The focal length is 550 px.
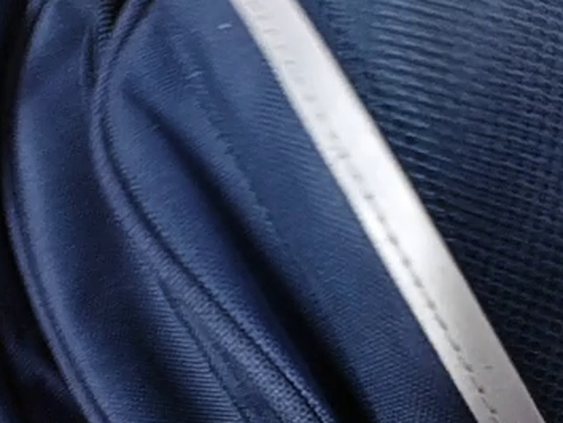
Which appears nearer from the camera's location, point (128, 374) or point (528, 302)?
point (528, 302)

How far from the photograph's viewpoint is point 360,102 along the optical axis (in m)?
0.086

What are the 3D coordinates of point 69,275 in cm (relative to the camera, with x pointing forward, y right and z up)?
(11.2, -4.6, -1.4)

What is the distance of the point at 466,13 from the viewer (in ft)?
0.267

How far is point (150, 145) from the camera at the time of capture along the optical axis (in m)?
0.098

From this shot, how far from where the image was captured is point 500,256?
8.1 centimetres

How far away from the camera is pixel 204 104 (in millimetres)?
97

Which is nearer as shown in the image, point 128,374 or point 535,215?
point 535,215

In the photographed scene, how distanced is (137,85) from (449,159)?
58 mm

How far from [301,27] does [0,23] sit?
7.5 cm

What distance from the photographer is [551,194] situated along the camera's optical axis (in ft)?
0.261

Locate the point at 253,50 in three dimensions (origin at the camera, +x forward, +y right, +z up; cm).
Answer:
(9.1, -0.5, 2.8)

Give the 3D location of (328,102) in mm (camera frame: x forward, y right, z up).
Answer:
(87, 7, 18)

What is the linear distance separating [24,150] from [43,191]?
0.035 ft

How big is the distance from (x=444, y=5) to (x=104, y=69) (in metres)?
0.065

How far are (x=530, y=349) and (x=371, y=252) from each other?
31 mm

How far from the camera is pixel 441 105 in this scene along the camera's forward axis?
0.083 meters

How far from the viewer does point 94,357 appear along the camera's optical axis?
0.110 m

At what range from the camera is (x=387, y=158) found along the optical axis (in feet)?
0.278
